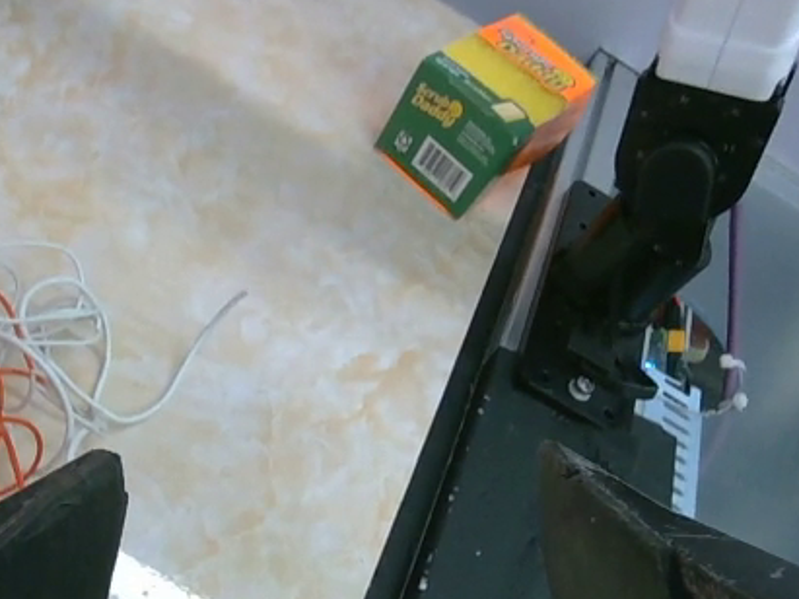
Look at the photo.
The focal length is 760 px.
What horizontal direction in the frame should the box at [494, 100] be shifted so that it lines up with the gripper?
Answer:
left
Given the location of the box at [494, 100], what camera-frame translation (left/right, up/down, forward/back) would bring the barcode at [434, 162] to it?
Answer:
right by 3.0 cm, then up by 2.8 cm, then back by 2.7 cm
